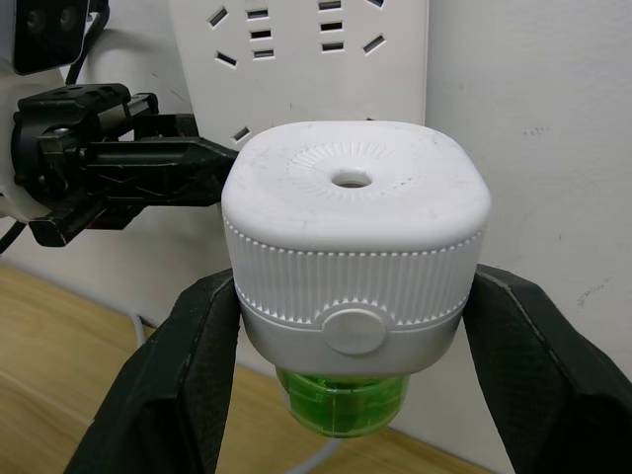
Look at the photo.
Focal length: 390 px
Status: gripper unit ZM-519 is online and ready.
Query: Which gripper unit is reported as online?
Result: ZM-519
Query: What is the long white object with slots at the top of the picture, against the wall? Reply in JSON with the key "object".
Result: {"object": "power strip"}
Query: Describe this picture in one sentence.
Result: A white plug-in device with a green container under it is between black gripper fingers, with another robot gripper, a power strip and a pale wall behind it.
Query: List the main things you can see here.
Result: White plug-in device, green container, power strip, robot grippers, wall, wooden surface
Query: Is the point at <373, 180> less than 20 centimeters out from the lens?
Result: Yes.
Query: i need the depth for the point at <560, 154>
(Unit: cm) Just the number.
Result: 16.4
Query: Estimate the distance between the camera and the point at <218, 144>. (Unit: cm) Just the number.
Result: 15.4
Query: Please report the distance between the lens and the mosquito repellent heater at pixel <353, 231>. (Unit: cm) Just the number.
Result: 7.0
